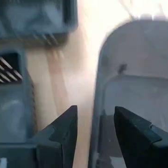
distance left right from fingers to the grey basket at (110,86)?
Right: 0.017 metres.

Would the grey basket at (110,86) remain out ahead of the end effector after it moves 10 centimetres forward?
No.

